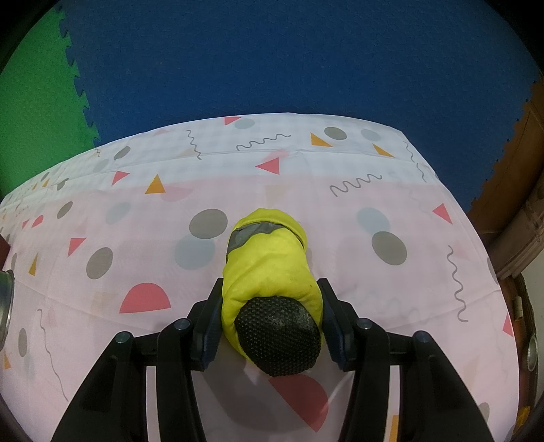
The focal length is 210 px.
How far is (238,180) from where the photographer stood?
18.9 centimetres

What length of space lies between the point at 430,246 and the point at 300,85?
270 millimetres

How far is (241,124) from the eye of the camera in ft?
0.85

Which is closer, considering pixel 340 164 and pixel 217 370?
pixel 217 370

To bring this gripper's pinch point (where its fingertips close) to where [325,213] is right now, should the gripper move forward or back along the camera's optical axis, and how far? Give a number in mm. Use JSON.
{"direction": "forward", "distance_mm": 33}

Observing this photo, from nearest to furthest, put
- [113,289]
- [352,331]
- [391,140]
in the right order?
1. [352,331]
2. [113,289]
3. [391,140]

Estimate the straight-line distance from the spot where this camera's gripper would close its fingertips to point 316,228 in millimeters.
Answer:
56

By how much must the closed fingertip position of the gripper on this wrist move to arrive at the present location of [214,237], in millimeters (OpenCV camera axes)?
(-41, -32, 19)

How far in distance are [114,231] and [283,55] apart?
0.30 metres

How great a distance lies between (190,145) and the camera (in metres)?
0.24

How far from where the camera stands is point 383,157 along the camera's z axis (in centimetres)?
22.0

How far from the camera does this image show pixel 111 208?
0.17 meters

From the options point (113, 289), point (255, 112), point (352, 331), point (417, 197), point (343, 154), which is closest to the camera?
point (352, 331)

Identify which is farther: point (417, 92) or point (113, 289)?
point (417, 92)

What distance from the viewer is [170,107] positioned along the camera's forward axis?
0.860ft

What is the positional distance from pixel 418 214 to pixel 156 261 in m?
0.23

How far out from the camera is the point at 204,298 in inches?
4.65

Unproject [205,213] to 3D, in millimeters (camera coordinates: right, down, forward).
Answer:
(-52, -15, 164)

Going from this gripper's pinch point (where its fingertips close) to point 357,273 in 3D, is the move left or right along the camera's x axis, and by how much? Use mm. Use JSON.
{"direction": "right", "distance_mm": 57}

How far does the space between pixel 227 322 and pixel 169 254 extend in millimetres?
76

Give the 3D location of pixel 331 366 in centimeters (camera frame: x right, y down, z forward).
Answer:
(3.3, 7.2, 9.2)

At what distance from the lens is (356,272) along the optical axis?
129 millimetres

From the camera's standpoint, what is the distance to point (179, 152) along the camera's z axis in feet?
0.75

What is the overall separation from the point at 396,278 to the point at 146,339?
0.15m

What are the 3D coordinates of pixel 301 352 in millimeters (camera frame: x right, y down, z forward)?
(14, 54, 82)

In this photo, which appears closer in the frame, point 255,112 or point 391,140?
point 391,140

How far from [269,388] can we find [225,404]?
2.5cm
